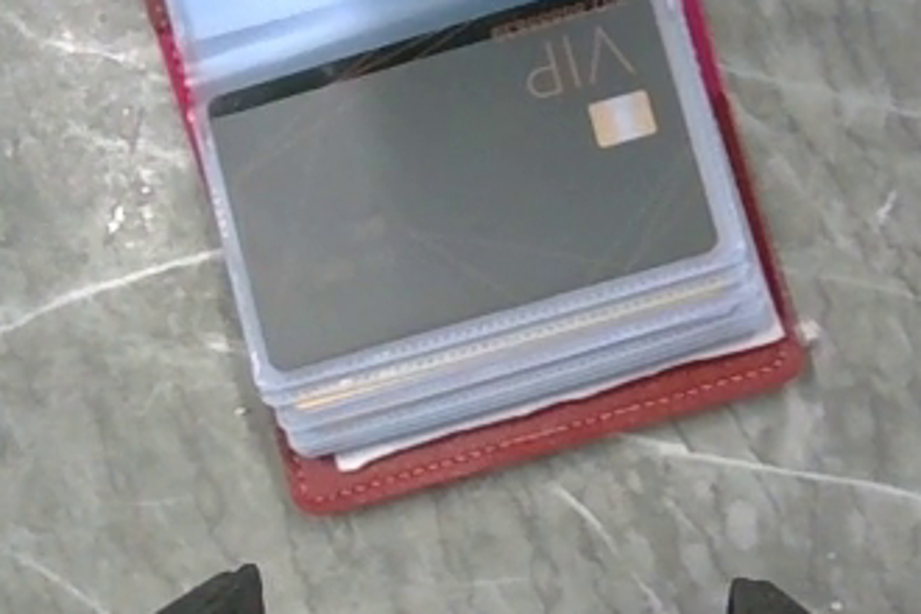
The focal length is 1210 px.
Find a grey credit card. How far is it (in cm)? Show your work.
Pixel: (459, 168)
Opposite edges: (234, 239), (682, 110)
Size in the image = √((682 - 234)² + (239 - 110)²) = 466 px
Physical size ≈ 8.6 cm
Depth = focal length × physical size / size in the image = 1210 × 8.6 / 466 = 22.3 cm
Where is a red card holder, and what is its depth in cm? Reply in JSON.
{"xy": [707, 383], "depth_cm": 23.6}
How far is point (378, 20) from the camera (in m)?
0.225
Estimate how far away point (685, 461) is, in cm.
24.7
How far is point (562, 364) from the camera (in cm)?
22.7
